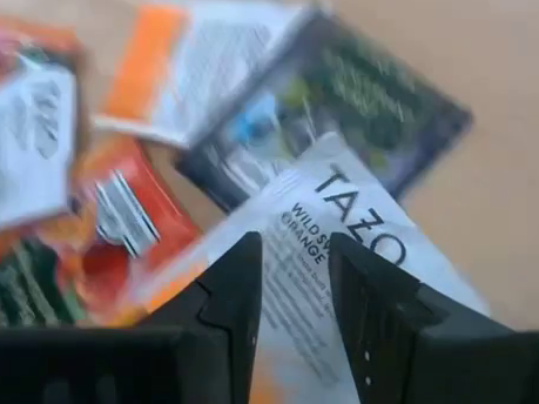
1. Give the along-axis distance from the fingertip plane to the white sachet at (314, 238). Tell me briefly.
About 0.012 meters along the axis.
2. What is the lateral distance, with direction, from the gripper tips to the white sachet at (314, 238)? Tell me briefly.
0.005 meters to the right or so.
